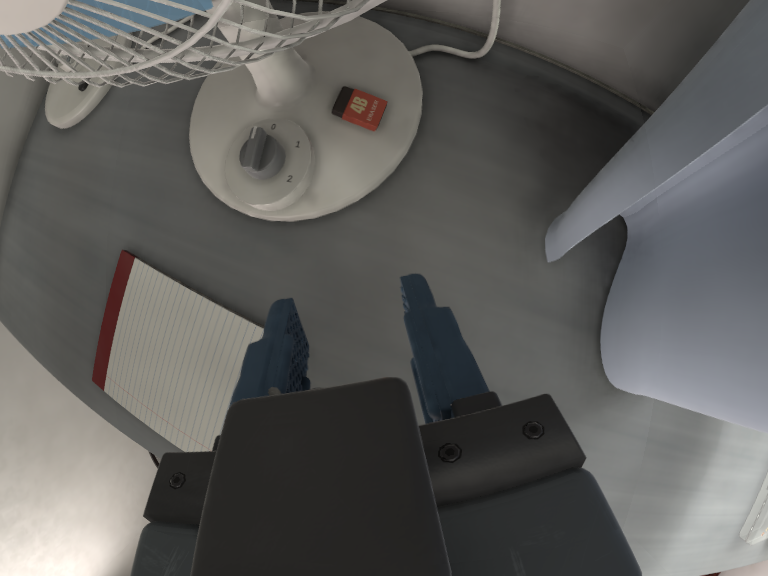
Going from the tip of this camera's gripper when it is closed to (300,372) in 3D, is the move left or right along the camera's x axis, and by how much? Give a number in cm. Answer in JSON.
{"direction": "left", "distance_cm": 1.9}

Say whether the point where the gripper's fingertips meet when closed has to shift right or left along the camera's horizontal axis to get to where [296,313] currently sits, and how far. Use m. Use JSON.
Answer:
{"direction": "left", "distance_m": 0.023}

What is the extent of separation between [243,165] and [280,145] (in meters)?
0.032

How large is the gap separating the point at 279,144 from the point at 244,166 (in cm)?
3.1

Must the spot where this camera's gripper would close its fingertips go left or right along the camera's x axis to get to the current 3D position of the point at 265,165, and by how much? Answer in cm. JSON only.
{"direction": "left", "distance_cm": 6.6}

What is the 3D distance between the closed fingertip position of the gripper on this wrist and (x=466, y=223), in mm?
145

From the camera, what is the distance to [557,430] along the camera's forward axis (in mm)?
62

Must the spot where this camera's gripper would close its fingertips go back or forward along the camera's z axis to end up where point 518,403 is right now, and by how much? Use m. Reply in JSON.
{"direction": "back", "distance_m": 0.087}

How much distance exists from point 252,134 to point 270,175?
3.3 centimetres

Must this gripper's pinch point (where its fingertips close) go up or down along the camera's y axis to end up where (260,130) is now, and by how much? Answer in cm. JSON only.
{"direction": "up", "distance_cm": 11.6}

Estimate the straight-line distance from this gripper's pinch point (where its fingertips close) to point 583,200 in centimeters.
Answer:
13.6

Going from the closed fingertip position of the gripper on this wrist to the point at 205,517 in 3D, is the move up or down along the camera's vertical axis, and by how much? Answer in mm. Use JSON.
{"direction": "down", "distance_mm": 19}

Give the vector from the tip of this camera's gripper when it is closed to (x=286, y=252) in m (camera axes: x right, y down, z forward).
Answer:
(-0.063, -0.039, 0.115)

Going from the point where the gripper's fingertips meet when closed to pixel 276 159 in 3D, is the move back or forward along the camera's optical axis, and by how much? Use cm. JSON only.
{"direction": "forward", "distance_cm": 6.6}

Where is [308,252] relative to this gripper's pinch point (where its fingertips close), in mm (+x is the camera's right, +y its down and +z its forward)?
(-45, -39, 114)

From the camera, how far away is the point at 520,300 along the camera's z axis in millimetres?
261

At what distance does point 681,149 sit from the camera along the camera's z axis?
77 millimetres

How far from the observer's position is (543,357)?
0.850 ft

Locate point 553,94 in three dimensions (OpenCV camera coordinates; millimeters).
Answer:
(151, -173, 259)

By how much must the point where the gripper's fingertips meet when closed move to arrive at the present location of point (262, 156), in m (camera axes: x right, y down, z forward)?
(-0.069, -0.101, 0.064)
